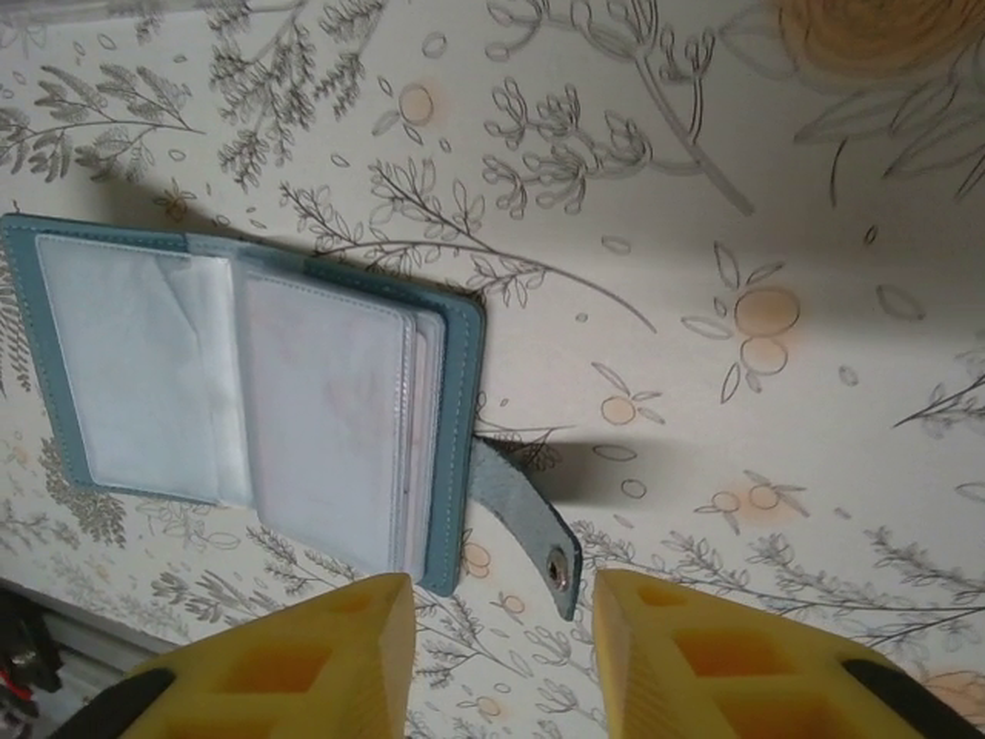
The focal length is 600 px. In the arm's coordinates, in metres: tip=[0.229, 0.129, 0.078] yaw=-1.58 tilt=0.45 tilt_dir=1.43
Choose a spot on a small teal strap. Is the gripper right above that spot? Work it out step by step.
Small teal strap: at (497, 484)
Where the gripper would land: (619, 413)
Offset right in the picture ≈ -0.032 m
Offset up in the picture ≈ -0.026 m
Picture right, in the arm's axes = (cos(yaw), sin(yaw)) = (cos(-1.58), sin(-1.58)) = (-0.009, -1.000)
Picture up, in the arm's axes = (-sin(yaw), cos(yaw)) = (1.000, -0.009)
Move = offset right × picture right + offset up × picture up = -0.032 × (-0.009, -1.000) + (-0.026) × (1.000, -0.009) = (-0.026, 0.032) m
Target = tip + move = (0.229, 0.129) + (-0.026, 0.032) = (0.203, 0.161) m
Length of the move = √((-0.026)² + 0.032²) = 0.041 m
Lined up (within 0.02 m)? 0.041 ≥ 0.02, so no
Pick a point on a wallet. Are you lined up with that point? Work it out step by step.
Wallet: at (299, 388)
Where the gripper would land: (619, 413)
Offset right in the picture ≈ -0.094 m
Offset up in the picture ≈ -0.005 m, after correcting for the viewing angle (in raw pixels, the point is above the landing spot)
Picture right, in the arm's axes = (cos(yaw), sin(yaw)) = (cos(-1.58), sin(-1.58)) = (-0.009, -1.000)
Picture up, in the arm's axes = (-sin(yaw), cos(yaw)) = (1.000, -0.009)
Move = offset right × picture right + offset up × picture up = -0.094 × (-0.009, -1.000) + (-0.005) × (1.000, -0.009) = (-0.004, 0.094) m
Target = tip + move = (0.229, 0.129) + (-0.004, 0.094) = (0.225, 0.223) m
Length of the move = √((-0.004)² + 0.094²) = 0.094 m
Lined up (within 0.02 m)? 0.094 ≥ 0.02, so no
